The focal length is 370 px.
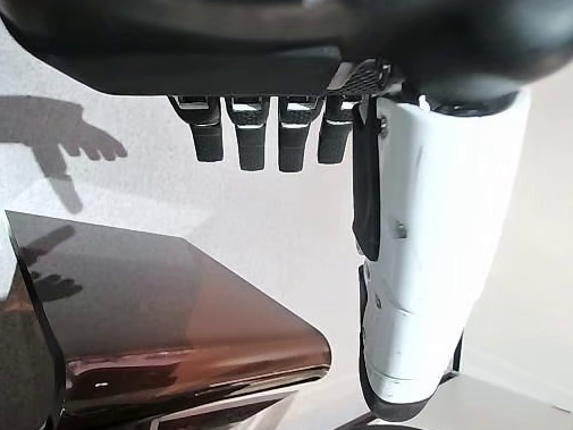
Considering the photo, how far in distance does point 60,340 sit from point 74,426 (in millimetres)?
49

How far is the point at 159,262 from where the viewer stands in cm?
44.1

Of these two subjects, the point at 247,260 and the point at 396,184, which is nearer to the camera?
the point at 396,184

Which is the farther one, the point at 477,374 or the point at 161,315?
the point at 477,374

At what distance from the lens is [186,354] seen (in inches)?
10.62

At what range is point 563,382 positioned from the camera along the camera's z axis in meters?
1.333

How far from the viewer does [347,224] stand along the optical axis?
0.912 m

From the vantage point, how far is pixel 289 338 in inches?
13.92

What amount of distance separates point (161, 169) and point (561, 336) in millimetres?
1469

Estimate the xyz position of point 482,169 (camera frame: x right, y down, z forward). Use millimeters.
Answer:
(28, -7, 54)

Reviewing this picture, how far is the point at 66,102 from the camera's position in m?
0.459

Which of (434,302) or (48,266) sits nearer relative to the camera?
(434,302)

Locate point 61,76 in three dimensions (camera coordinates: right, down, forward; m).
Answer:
(-0.290, -0.178, 0.451)

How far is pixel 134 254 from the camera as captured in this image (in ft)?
1.444

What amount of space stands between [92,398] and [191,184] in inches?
16.37

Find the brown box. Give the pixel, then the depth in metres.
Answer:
(165, 326), 0.291 metres

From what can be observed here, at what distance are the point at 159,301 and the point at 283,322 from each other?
0.414 ft

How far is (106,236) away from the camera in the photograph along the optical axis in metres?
0.473
